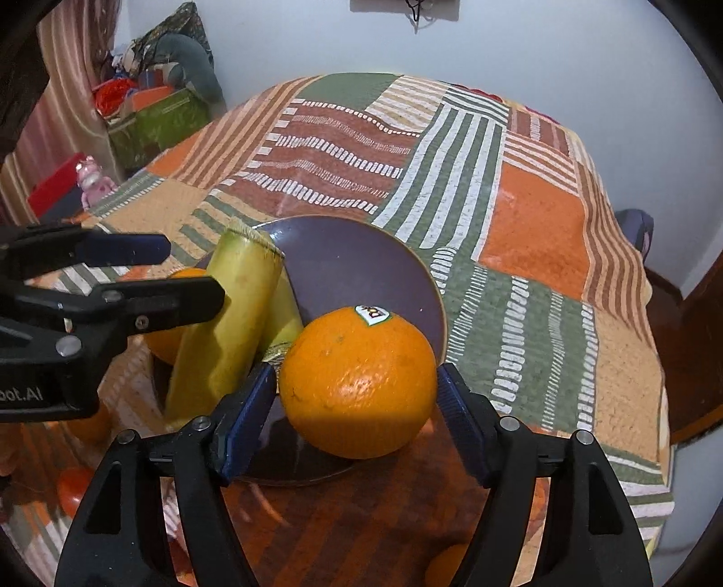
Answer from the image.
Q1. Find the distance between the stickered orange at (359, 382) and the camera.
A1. Roughly 9.2 centimetres

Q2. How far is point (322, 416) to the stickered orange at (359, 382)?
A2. Roughly 1.8 centimetres

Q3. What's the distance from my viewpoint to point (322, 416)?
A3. Roughly 9.2 centimetres

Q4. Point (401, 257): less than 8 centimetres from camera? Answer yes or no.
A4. No

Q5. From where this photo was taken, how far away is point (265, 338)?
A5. Roughly 13.2 centimetres

